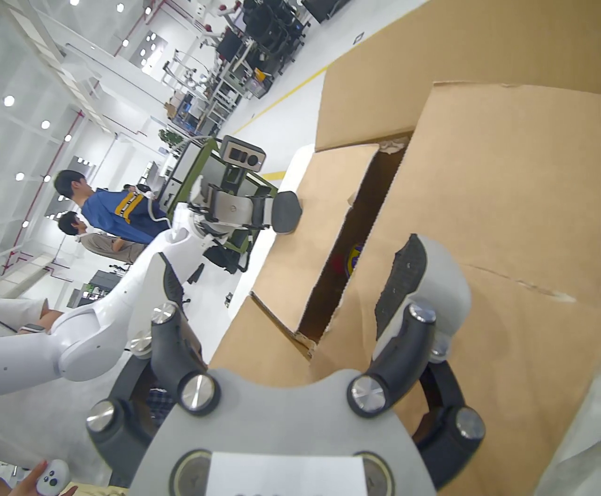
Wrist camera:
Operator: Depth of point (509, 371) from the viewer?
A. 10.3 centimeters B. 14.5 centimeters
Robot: A. 10.3 centimeters
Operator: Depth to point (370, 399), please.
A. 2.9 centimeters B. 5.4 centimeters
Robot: B. 5.4 centimeters
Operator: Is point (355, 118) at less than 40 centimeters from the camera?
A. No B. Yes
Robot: B. Yes
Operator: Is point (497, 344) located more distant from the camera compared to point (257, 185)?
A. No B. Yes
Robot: A. No
